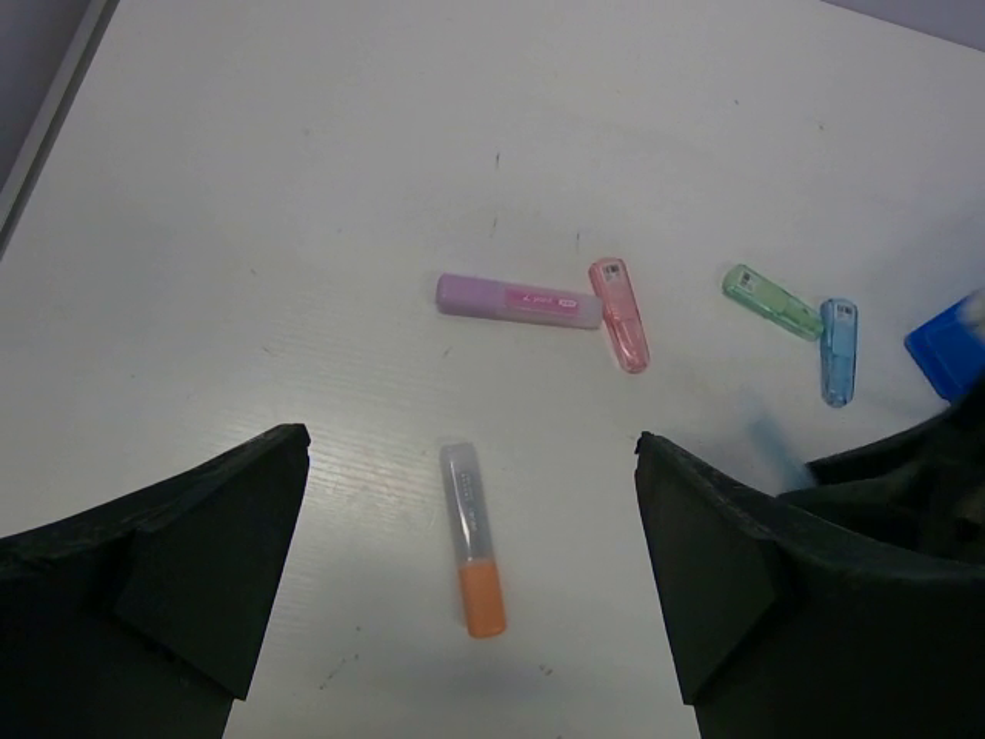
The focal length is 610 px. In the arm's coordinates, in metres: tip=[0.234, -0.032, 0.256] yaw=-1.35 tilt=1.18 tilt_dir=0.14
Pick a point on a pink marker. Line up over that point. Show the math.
Pink marker: pixel (621, 316)
Going straight down, the gripper lands at: (409, 511)
Error right in the image ~ 0.142 m
Error up in the image ~ 0.137 m
Image right, in the arm's axes = (cos(yaw), sin(yaw)) = (cos(-1.35), sin(-1.35)) = (0.219, -0.976)
Image up, in the arm's axes = (-sin(yaw), cos(yaw)) = (0.976, 0.219)
Move = error right * image right + error up * image up = 0.142 * (0.219, -0.976) + 0.137 * (0.976, 0.219) = (0.165, -0.109) m
Goal = tip + move = (0.234, -0.032) + (0.165, -0.109) = (0.399, -0.141) m
Distance to move = sqrt(0.165**2 + (-0.109)**2) = 0.198 m
Lined up before the move (within 0.02 m)? 0.198 >= 0.02, so no
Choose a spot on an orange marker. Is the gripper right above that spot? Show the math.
Orange marker: pixel (473, 559)
Going straight down, the gripper lands at: (409, 511)
Error right in the image ~ 0.040 m
Error up in the image ~ -0.029 m
Image right, in the arm's axes = (cos(yaw), sin(yaw)) = (cos(-1.35), sin(-1.35)) = (0.219, -0.976)
Image up, in the arm's axes = (-sin(yaw), cos(yaw)) = (0.976, 0.219)
Move = error right * image right + error up * image up = 0.040 * (0.219, -0.976) + (-0.029) * (0.976, 0.219) = (-0.020, -0.045) m
Goal = tip + move = (0.234, -0.032) + (-0.020, -0.045) = (0.214, -0.077) m
Distance to move = sqrt((-0.020)**2 + (-0.045)**2) = 0.049 m
Lined up (within 0.02 m)? 0.049 >= 0.02, so no
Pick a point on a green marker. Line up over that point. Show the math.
Green marker: pixel (773, 302)
Going straight down, the gripper lands at: (409, 511)
Error right in the image ~ 0.265 m
Error up in the image ~ 0.158 m
Image right, in the arm's axes = (cos(yaw), sin(yaw)) = (cos(-1.35), sin(-1.35)) = (0.219, -0.976)
Image up, in the arm's axes = (-sin(yaw), cos(yaw)) = (0.976, 0.219)
Move = error right * image right + error up * image up = 0.265 * (0.219, -0.976) + 0.158 * (0.976, 0.219) = (0.212, -0.224) m
Goal = tip + move = (0.234, -0.032) + (0.212, -0.224) = (0.446, -0.256) m
Distance to move = sqrt(0.212**2 + (-0.224)**2) = 0.308 m
Lined up before the move (within 0.02 m)? 0.308 >= 0.02, so no
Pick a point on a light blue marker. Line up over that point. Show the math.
Light blue marker: pixel (838, 351)
Going straight down, the gripper lands at: (409, 511)
Error right in the image ~ 0.315 m
Error up in the image ~ 0.122 m
Image right, in the arm's axes = (cos(yaw), sin(yaw)) = (cos(-1.35), sin(-1.35)) = (0.219, -0.976)
Image up, in the arm's axes = (-sin(yaw), cos(yaw)) = (0.976, 0.219)
Move = error right * image right + error up * image up = 0.315 * (0.219, -0.976) + 0.122 * (0.976, 0.219) = (0.188, -0.281) m
Goal = tip + move = (0.234, -0.032) + (0.188, -0.281) = (0.422, -0.313) m
Distance to move = sqrt(0.188**2 + (-0.281)**2) = 0.338 m
Lined up before the move (within 0.02 m)? 0.338 >= 0.02, so no
